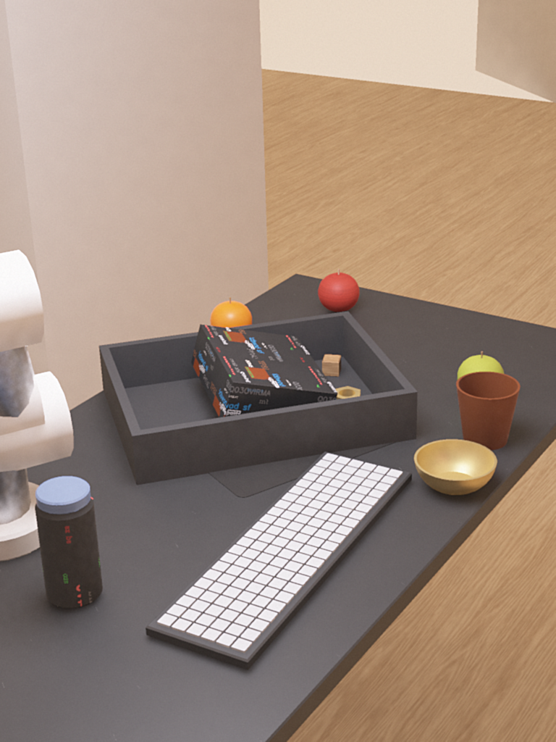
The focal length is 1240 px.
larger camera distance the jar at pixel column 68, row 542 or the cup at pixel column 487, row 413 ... The cup.
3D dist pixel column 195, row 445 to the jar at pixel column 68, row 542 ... 1 foot.
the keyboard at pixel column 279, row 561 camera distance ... 5 feet.
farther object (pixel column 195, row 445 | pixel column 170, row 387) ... Pixel column 170, row 387.
